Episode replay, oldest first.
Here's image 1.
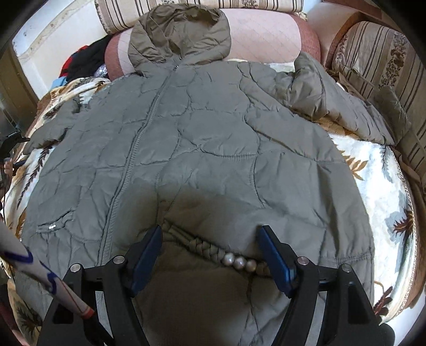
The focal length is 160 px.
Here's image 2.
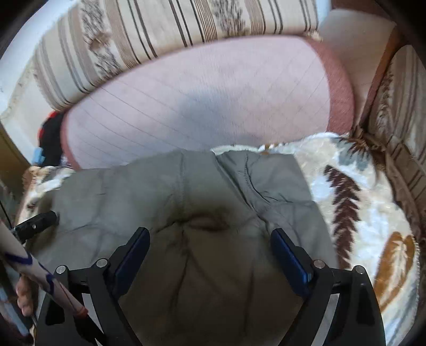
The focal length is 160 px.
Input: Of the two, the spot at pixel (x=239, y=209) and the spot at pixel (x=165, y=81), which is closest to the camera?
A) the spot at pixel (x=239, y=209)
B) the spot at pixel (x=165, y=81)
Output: A
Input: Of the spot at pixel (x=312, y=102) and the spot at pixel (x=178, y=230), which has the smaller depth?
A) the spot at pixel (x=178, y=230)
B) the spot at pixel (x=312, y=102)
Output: A
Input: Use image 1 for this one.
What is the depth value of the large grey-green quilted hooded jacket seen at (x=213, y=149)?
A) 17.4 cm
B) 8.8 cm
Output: A
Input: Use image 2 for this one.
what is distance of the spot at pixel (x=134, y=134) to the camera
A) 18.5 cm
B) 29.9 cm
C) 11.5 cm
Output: B
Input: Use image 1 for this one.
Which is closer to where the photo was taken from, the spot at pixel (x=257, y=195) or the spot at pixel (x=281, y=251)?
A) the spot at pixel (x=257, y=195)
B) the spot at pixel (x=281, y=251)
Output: B
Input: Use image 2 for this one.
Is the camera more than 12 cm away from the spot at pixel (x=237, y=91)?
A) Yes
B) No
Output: A
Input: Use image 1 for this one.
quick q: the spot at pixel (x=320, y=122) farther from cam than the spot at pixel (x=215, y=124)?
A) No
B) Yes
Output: B
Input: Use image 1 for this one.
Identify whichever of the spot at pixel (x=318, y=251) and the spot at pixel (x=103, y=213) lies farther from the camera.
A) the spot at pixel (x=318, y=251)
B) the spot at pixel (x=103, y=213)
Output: B
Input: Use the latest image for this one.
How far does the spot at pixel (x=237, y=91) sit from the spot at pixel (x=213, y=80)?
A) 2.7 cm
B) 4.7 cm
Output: B
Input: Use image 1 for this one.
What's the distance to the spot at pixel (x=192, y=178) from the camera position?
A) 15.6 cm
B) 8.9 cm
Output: A
